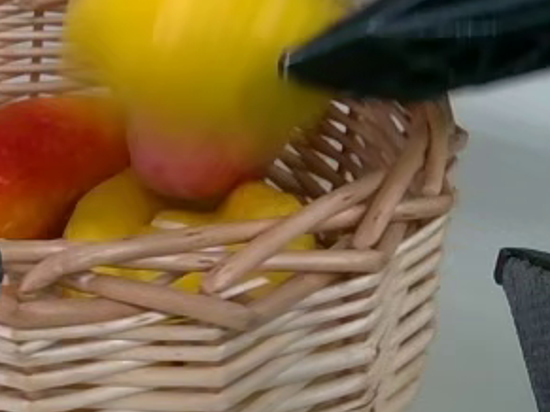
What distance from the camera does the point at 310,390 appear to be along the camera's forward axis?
0.16 metres

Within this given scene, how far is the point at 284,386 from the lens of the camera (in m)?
0.15

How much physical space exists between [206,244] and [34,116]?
0.15 m

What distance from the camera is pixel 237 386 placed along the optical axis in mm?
144

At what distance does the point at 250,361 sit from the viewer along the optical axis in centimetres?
14.2

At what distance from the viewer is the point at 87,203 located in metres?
0.23

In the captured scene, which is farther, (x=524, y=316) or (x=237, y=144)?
(x=237, y=144)

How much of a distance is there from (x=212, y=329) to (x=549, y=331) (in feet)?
0.19

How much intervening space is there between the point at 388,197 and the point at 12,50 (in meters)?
0.18

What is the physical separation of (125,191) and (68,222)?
21 mm

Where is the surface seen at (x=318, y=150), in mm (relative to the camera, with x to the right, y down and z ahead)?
(14, -18, 250)

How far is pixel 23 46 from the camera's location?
10.96 inches

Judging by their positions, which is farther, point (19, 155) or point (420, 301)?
point (19, 155)

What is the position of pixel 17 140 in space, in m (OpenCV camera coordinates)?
(-0.088, -0.022, 0.247)

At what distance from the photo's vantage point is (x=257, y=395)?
0.15 metres

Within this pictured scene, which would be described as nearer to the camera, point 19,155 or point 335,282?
point 335,282

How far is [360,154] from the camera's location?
235mm

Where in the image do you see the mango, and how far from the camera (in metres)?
(2, 167), 0.238 metres
